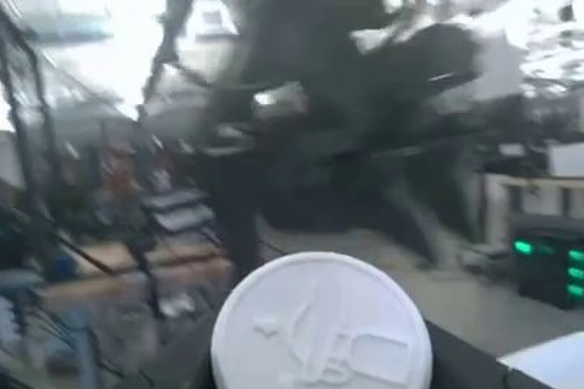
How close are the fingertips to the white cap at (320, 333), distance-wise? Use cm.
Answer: Approximately 2.3 cm.
